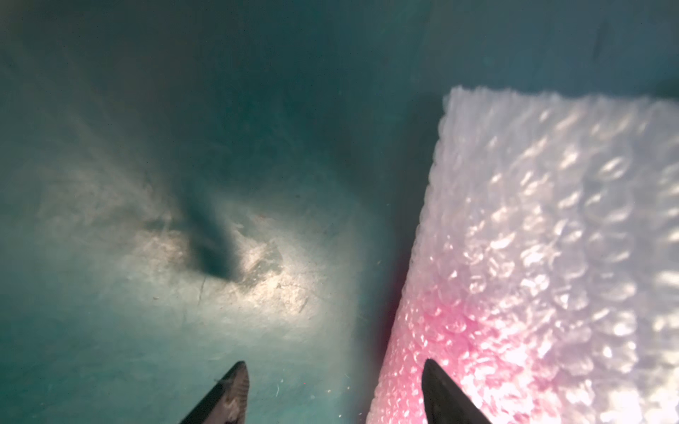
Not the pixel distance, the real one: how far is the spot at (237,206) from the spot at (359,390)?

7.0 inches.

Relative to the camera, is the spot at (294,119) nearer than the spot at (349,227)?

Yep.

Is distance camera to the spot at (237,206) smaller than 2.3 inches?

Nope.

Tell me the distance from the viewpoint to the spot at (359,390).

7.7 inches.

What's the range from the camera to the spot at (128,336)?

4.2 inches.

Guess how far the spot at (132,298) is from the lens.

3.9 inches.

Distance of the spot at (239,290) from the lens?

4.5 inches.

